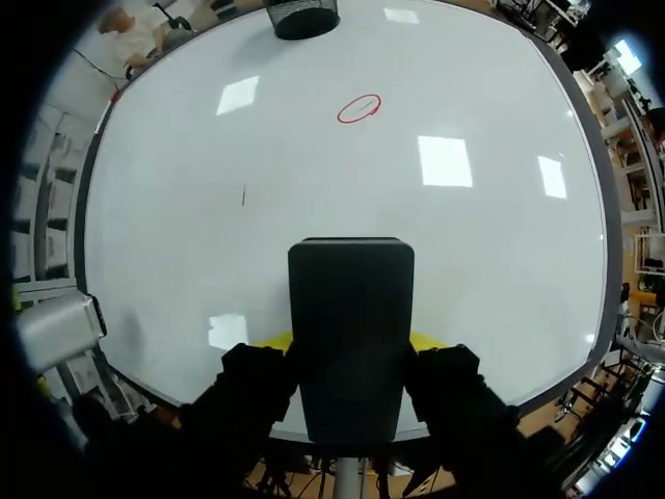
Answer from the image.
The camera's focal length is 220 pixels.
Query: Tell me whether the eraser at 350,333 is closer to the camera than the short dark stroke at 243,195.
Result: Yes
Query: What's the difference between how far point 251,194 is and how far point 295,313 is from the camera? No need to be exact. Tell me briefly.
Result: 8 cm.
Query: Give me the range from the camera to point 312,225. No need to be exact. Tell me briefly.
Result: Its depth is about 16 cm.
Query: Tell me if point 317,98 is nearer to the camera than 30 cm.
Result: Yes
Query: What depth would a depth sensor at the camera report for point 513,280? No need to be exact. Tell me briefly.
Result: About 15 cm from the camera.
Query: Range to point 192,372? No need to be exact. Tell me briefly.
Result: Approximately 17 cm.
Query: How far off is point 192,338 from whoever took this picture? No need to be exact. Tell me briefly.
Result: 17 cm from the camera.
